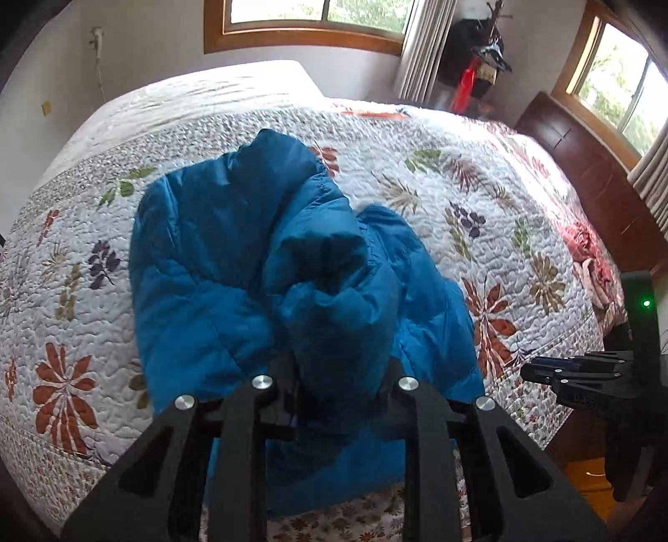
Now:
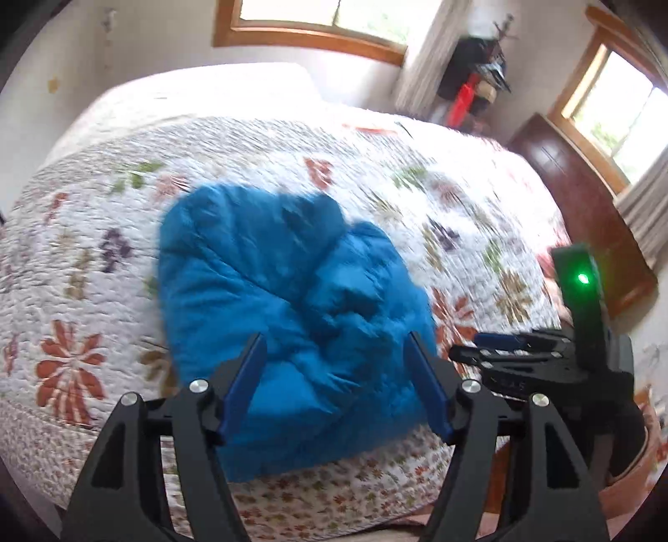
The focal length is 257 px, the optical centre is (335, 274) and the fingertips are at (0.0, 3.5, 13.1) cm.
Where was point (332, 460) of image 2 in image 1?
[356, 494]
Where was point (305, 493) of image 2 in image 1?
[326, 533]
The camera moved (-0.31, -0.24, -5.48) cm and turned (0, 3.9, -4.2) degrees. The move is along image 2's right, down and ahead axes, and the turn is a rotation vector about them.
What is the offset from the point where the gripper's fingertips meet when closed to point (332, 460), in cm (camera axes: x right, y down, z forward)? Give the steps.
Same point in image 1: (356, 494)
Lens distortion: too large to triangulate
Estimated depth ≈ 19.4 cm
Right of the camera ≈ -0.3 cm
Down from the camera ≈ 17.4 cm
Offset = (right, down, depth) - fingertips = (-0.3, 17.4, 19.4) - (0.0, 3.5, 13.1) = (-0.3, 13.9, 6.3) cm
Between the fingers? no
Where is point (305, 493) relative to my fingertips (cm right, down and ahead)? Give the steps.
Same point in image 1: (326, 533)
Lens distortion: too large to triangulate
Estimated depth ≈ 18.5 cm
Right of the camera ≈ -3.0 cm
Down from the camera ≈ 22.0 cm
Offset = (right, down, depth) - fingertips = (-3.0, 22.0, 18.5) - (0.0, 3.5, 13.1) = (-3.0, 18.5, 5.4) cm
Between the fingers? no
